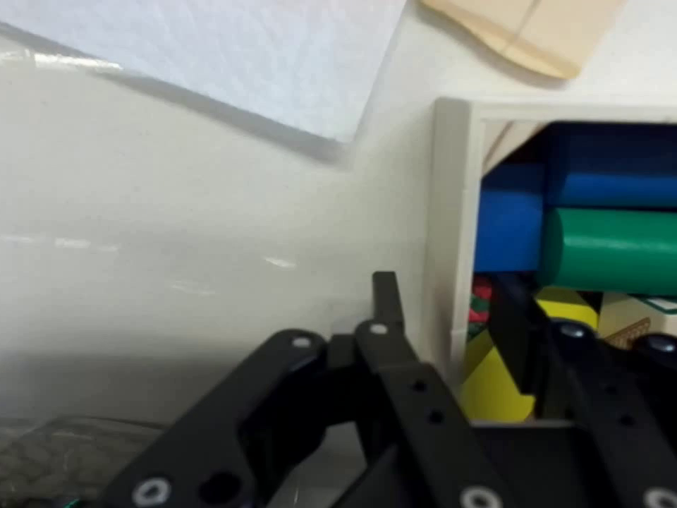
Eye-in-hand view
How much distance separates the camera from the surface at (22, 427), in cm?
Looks like 17.4 cm.
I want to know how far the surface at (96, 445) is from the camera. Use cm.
Somewhere near 16.8 cm.
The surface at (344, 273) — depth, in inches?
It's 8.0 in away.
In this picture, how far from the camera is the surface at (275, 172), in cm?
Around 19.1 cm.
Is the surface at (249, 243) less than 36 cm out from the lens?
Yes.
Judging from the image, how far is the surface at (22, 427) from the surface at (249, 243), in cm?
Straight line: 9.8 cm.
